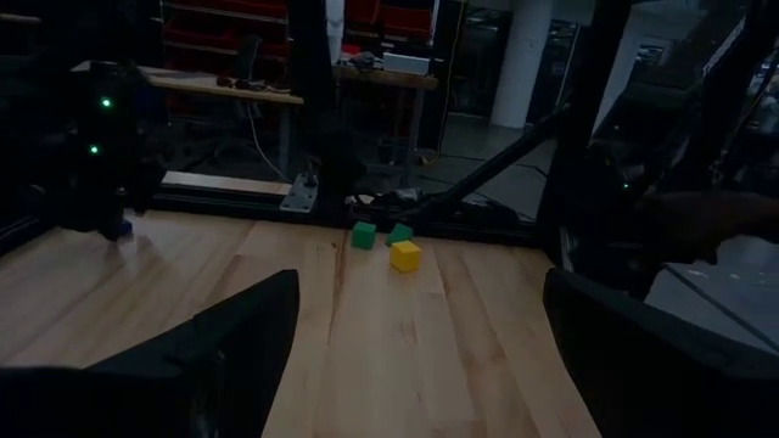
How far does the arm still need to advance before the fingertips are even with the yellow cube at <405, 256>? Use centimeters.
39.5
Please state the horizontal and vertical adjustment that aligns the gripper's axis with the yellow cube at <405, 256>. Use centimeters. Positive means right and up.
0.7, -17.2
